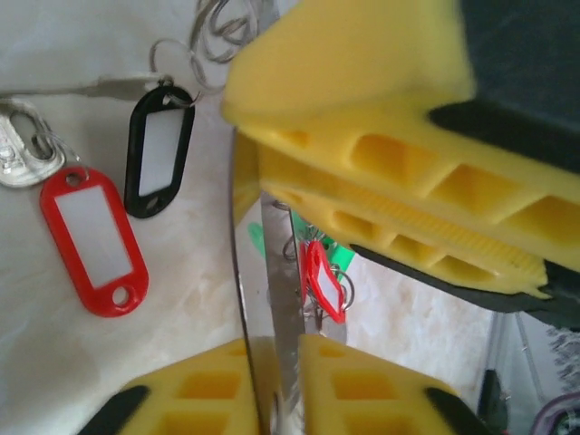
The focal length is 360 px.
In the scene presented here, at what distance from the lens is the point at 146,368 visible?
0.392ft

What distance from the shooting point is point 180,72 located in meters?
0.149

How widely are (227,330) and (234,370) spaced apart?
0.078 metres

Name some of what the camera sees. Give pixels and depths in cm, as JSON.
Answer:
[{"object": "table", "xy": [54, 363], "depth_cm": 10.0}, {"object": "black tag", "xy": [159, 149], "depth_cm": 13.0}, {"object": "red tag", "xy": [95, 239], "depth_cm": 11.1}]

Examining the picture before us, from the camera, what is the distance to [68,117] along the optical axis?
11.3 centimetres

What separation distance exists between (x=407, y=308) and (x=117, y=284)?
226 millimetres

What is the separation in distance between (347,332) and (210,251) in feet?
0.347

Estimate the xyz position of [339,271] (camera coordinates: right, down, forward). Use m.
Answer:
(0.032, 0.029, 0.206)

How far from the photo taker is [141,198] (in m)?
0.125

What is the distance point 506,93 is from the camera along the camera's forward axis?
34 mm

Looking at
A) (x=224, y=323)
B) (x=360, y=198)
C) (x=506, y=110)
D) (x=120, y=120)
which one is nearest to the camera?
(x=506, y=110)

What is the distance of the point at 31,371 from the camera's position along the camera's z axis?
0.096 m

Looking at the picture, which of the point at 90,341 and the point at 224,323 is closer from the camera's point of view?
the point at 90,341

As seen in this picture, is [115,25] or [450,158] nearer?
[450,158]

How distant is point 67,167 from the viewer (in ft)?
0.359

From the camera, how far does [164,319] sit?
12.7cm

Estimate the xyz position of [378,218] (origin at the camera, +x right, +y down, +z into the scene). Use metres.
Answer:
(0.017, 0.000, 0.064)

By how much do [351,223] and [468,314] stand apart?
15.17 inches
